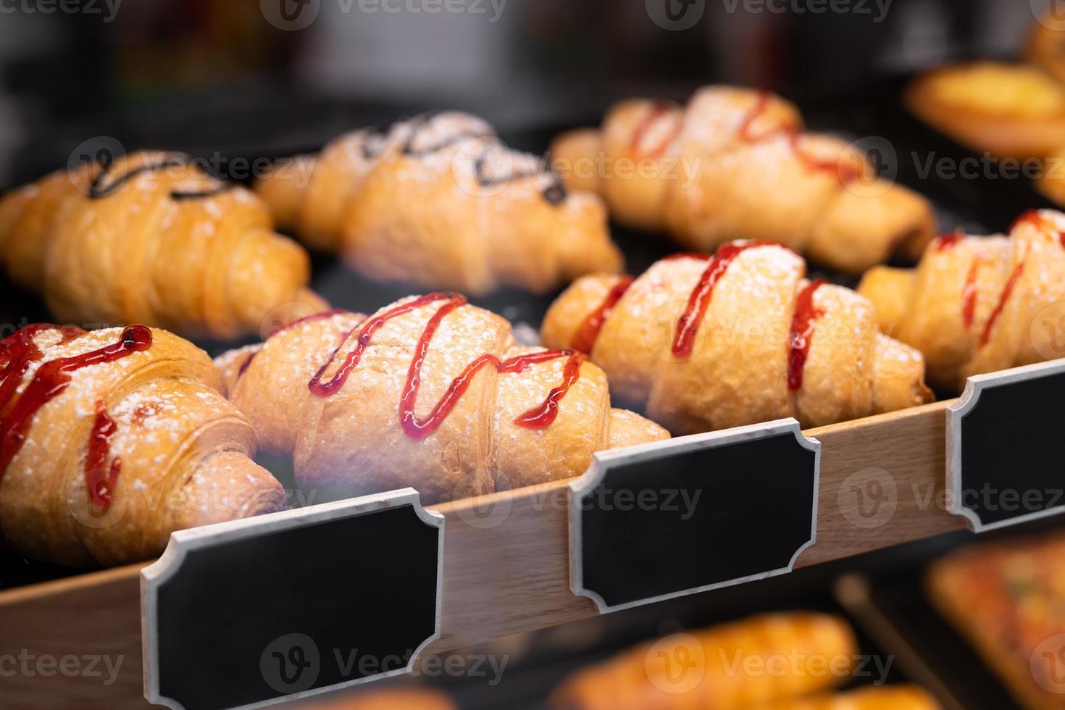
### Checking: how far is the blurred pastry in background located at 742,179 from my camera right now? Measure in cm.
57.0

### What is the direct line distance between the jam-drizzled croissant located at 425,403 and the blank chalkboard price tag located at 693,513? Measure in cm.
8.0

